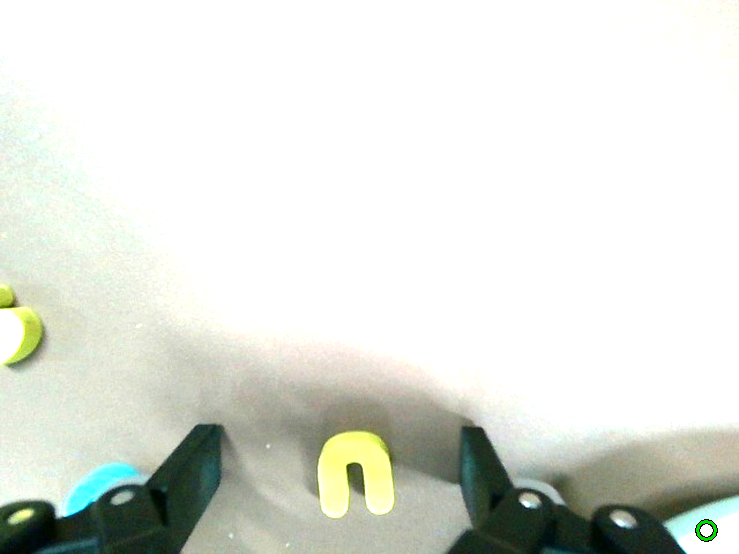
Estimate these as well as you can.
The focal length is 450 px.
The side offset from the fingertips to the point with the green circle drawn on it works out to 3.9 inches right.
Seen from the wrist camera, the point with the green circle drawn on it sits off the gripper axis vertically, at 0.1 inches down.
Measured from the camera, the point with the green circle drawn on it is 4.7 inches away.
